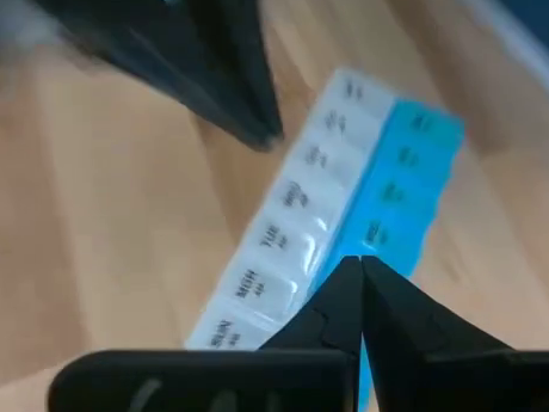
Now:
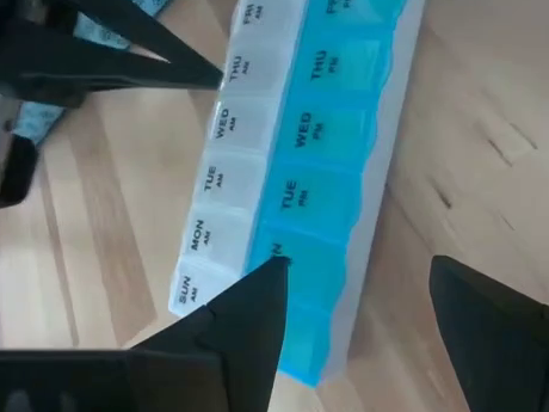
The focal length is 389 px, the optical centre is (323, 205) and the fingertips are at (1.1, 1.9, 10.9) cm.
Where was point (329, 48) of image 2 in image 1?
[397, 183]
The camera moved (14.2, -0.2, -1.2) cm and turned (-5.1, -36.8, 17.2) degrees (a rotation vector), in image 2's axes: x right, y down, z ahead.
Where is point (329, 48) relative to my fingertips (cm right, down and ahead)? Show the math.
In image 1: (397, 183)
Lens distortion: small
With the camera's turn undone = (397, 183) rotated by (5.1, 36.8, -17.2) degrees = (723, 49)
Disparity in x = 723 - 329 = 394 px
Pixels from centre = 723 - 323 = 400 px
Depth = (focal length * move right - pixels from centre * move ahead) / disparity = (389 * 14.2 - 400 * (-1.2)) / 394 = (5523.8 - (-480)) / 394 = 6003.8 / 394 = 15.2 cm
Right of the camera = (x - centre x) * depth / focal length = (329 - 323) * 15.2 / 389 = 0.2 cm
Down from the camera = (y - centre y) * depth / focal length = (48 - 205) * 15.2 / 389 = -6.1 cm
Offset = (right, down, depth) - fingertips = (0.2, -6.1, 15.2) - (1.1, 1.9, 10.9) = (-0.9, -8.0, 4.3) cm
Between the fingers? no
